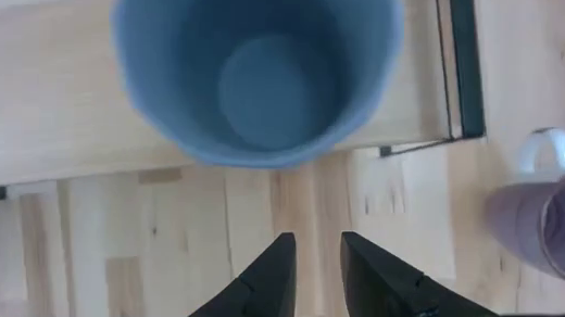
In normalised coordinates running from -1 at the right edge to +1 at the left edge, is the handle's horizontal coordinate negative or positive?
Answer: negative
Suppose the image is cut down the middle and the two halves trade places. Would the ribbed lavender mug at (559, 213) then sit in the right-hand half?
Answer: no
